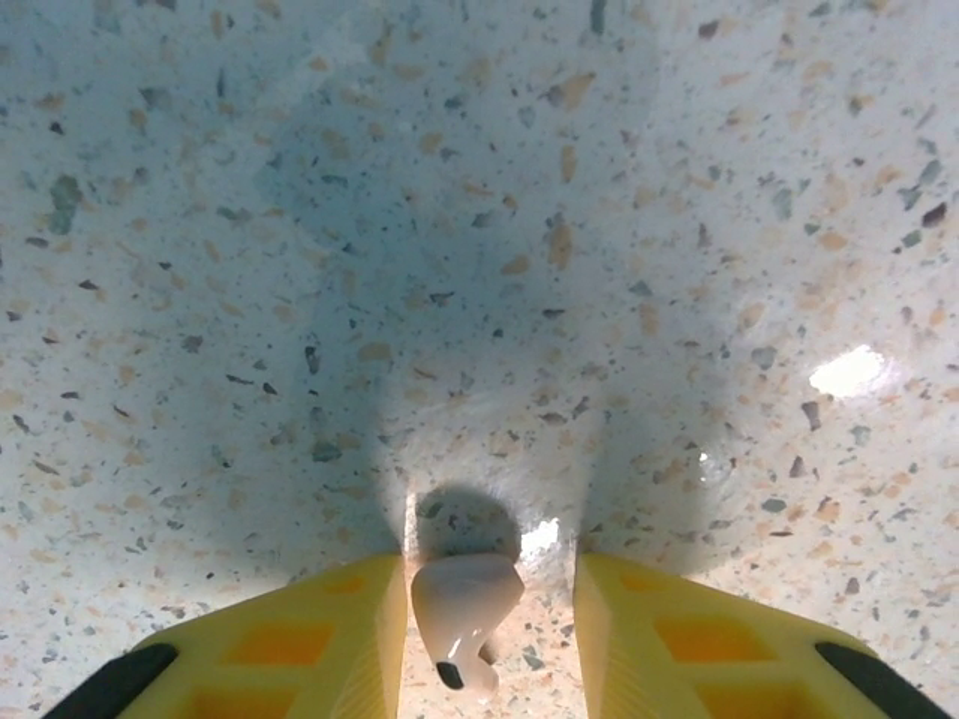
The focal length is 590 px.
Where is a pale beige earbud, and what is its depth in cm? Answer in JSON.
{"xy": [468, 592], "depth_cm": 8.2}
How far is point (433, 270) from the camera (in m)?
0.072
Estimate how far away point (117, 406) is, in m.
0.081
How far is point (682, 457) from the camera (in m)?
0.083
